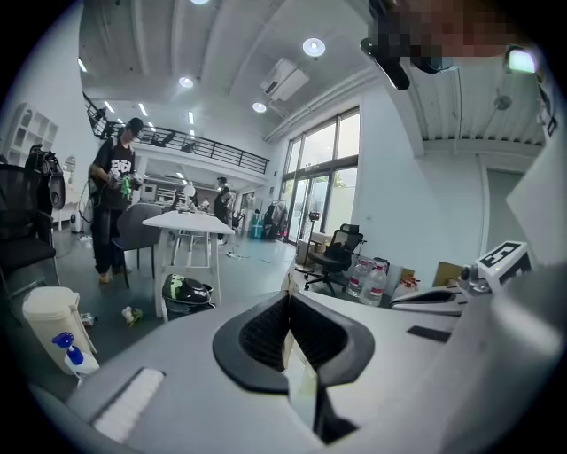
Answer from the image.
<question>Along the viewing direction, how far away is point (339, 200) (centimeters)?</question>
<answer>~319.6 centimeters</answer>
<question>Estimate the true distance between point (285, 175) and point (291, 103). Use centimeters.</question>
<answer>~282.4 centimeters</answer>
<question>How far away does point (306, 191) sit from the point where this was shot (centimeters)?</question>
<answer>~412.4 centimeters</answer>
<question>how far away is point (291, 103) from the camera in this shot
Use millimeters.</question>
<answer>~3966 millimeters</answer>
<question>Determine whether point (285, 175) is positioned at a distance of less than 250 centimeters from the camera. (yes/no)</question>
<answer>no</answer>
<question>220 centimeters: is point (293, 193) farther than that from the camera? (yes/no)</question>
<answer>yes</answer>
